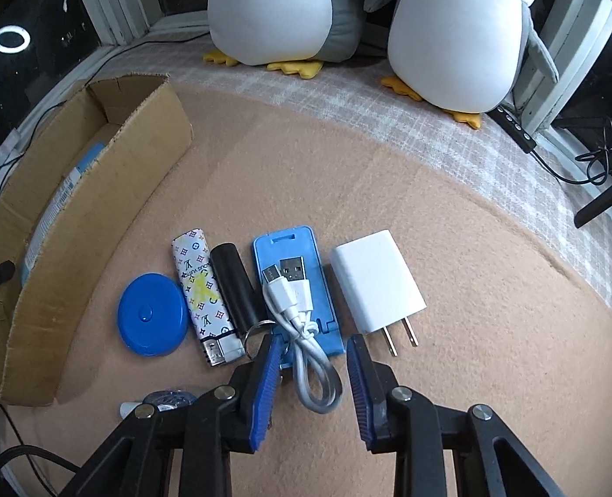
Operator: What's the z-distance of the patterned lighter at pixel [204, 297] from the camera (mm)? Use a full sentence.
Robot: From the viewpoint of this photo, the patterned lighter at pixel [204, 297] is 141 mm away.
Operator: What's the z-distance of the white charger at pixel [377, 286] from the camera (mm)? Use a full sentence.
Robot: From the viewpoint of this photo, the white charger at pixel [377, 286] is 129 mm away.
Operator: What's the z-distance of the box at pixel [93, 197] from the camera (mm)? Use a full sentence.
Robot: From the viewpoint of this photo, the box at pixel [93, 197] is 121 mm away.
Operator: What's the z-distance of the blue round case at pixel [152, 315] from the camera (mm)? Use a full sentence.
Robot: From the viewpoint of this photo, the blue round case at pixel [152, 315] is 135 mm away.
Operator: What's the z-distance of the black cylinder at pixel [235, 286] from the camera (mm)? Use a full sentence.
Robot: From the viewpoint of this photo, the black cylinder at pixel [235, 286] is 140 mm away.
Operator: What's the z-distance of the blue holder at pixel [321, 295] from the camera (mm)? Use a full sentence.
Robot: From the viewpoint of this photo, the blue holder at pixel [321, 295] is 145 mm away.
